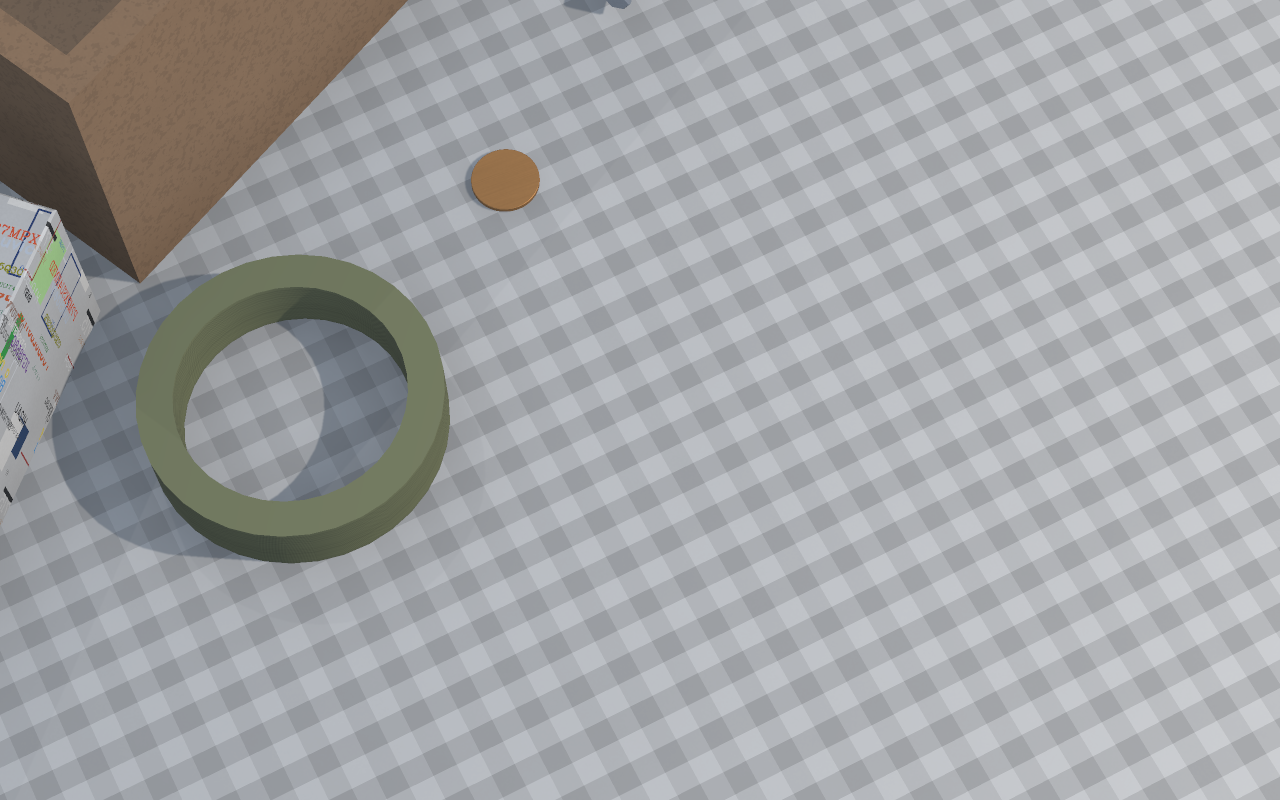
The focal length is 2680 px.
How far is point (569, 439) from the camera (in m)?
0.883
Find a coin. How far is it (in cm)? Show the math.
Position in the image: (505, 180)
Edges: (471, 180), (539, 180)
Size in the image = 539 - 471 = 68 px
Physical size ~ 2.3 cm
Distance = focal length * physical size / size in the image = 2680 * 2.3 / 68 = 90.6 cm
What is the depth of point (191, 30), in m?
0.835
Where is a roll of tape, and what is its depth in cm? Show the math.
Position in the image: (252, 309)
Edges: (153, 469), (437, 347)
Size in the image = sqrt((437 - 153)**2 + (469 - 347)**2) = 309 px
Physical size ~ 9.9 cm
Distance = focal length * physical size / size in the image = 2680 * 9.9 / 309 = 85.9 cm
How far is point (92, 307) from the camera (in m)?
0.894
